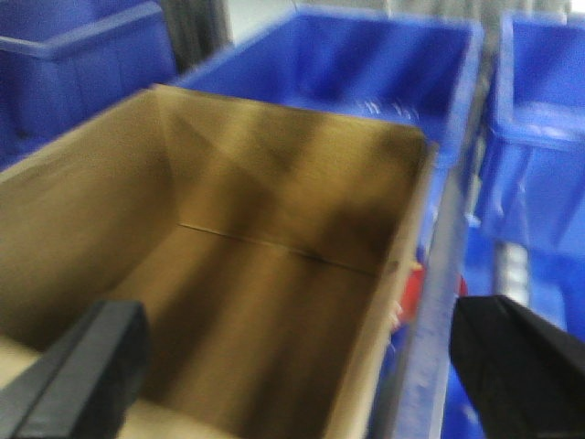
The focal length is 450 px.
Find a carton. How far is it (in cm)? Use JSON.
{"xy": [257, 303], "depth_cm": 50.5}
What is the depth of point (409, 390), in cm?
37.6
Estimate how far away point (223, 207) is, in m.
0.57
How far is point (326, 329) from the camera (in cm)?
47.5
